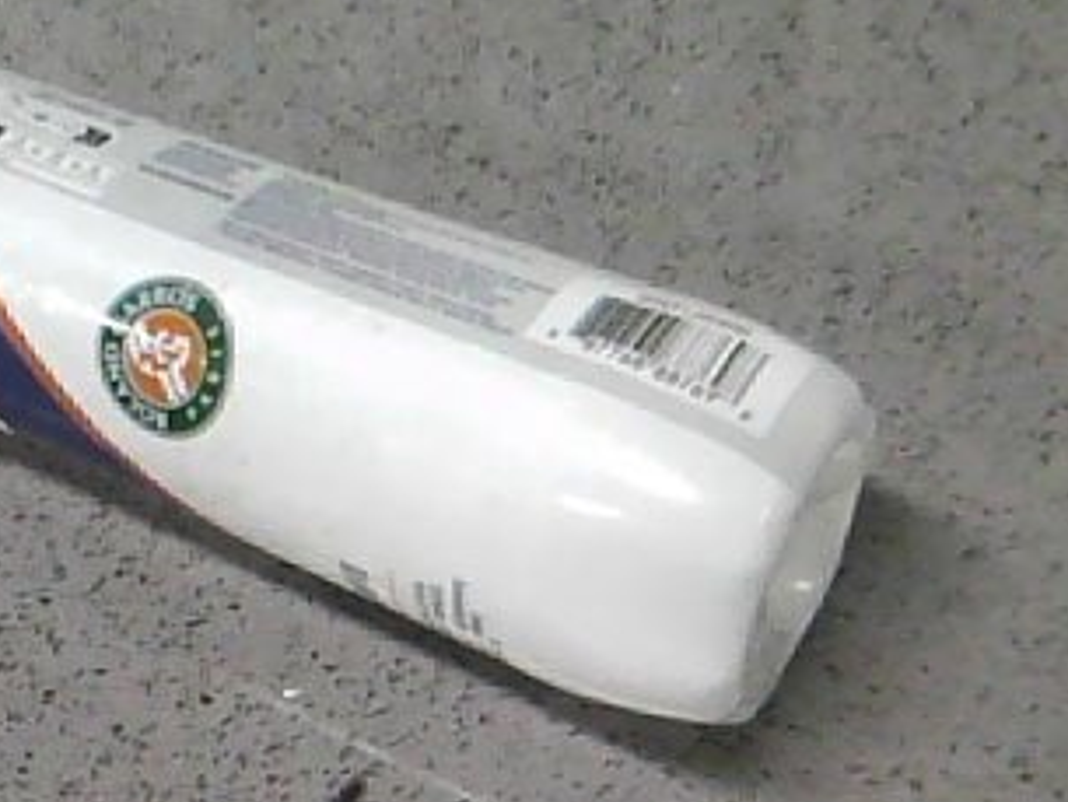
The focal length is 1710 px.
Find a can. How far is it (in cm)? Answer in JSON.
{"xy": [572, 467], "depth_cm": 26.9}
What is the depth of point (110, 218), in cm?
31.7
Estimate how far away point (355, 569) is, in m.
0.293
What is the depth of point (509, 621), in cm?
27.6
